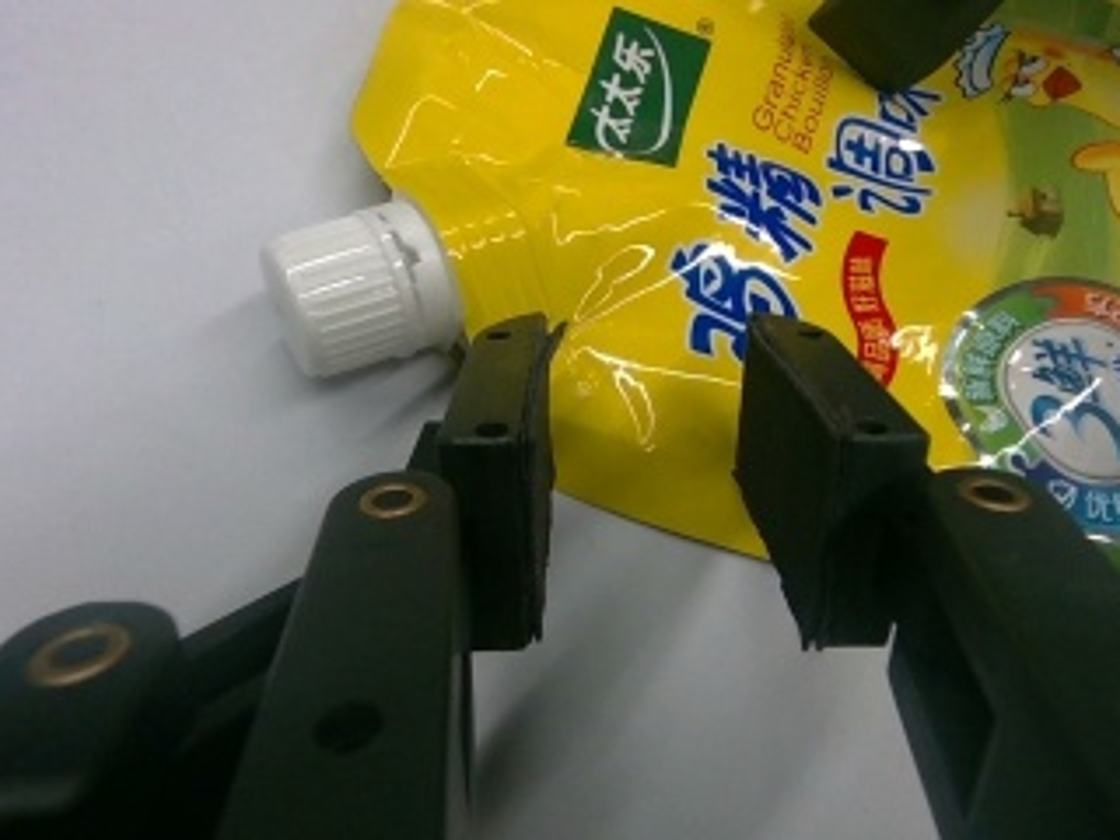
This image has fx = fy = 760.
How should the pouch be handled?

Grip gently, without puncturing it.

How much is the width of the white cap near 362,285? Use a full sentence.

The estimated width of the white cap near 362,285 is 2.4 centimetres.

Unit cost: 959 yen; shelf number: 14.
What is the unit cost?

The unit cost is 959 yen.

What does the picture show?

A black two-jawed gripper is positioned over a yellow pouch of chicken bouillon seasoning with a white screw cap, lying on a pale surface.

